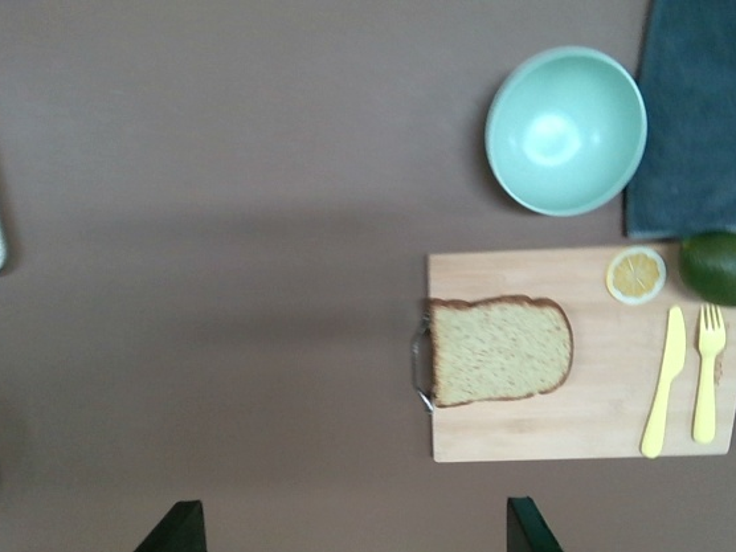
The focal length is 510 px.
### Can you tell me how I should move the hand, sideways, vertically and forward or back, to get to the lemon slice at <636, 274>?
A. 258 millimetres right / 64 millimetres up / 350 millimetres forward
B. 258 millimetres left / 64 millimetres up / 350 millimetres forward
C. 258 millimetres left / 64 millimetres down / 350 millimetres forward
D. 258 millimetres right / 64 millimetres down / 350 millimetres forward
A

